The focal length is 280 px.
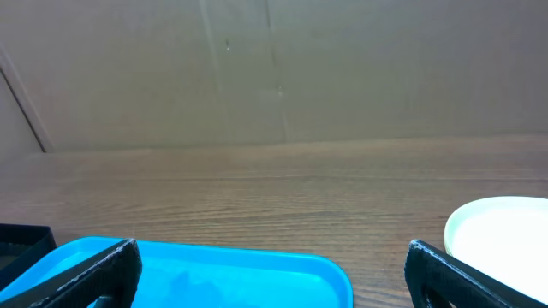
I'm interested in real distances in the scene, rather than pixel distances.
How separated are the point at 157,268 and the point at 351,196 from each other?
0.291 meters

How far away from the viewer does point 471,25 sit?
0.477m

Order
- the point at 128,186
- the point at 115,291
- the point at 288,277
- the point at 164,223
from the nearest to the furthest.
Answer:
the point at 115,291 → the point at 288,277 → the point at 164,223 → the point at 128,186

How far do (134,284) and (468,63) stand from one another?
24.14 inches

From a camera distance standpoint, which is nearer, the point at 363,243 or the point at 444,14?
the point at 363,243

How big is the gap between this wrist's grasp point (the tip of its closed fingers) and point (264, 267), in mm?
251

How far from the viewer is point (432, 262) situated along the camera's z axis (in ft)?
0.259

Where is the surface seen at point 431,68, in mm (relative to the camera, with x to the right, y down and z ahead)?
(302, -159, 521)

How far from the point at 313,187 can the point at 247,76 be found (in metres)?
0.305

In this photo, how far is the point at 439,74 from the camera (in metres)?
0.522

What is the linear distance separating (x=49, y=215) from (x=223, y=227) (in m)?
0.370

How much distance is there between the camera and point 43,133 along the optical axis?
2.950ft

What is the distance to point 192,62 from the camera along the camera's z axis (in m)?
0.643

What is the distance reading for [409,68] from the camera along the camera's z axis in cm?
53.0

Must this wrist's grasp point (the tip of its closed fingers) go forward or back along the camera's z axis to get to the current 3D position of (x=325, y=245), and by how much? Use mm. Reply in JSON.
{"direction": "forward", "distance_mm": 251}

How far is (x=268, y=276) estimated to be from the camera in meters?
0.313

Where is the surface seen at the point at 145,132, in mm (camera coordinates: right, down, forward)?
(-346, -57, 764)

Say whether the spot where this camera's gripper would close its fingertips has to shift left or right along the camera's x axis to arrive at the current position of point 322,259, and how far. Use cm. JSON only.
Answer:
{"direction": "right", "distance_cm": 5.6}

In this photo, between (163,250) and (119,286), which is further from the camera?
(163,250)

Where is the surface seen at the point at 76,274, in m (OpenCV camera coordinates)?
(-0.047, 0.030, 0.067)

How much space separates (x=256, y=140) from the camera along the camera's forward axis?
2.237ft

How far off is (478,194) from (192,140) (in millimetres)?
614

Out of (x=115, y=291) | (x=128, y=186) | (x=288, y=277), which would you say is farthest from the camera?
(x=128, y=186)

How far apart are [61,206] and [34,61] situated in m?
0.497

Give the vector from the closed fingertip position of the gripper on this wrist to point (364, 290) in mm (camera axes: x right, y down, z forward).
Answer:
(95, 106, 187)

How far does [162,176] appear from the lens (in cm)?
60.0

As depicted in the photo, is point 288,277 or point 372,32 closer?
point 288,277
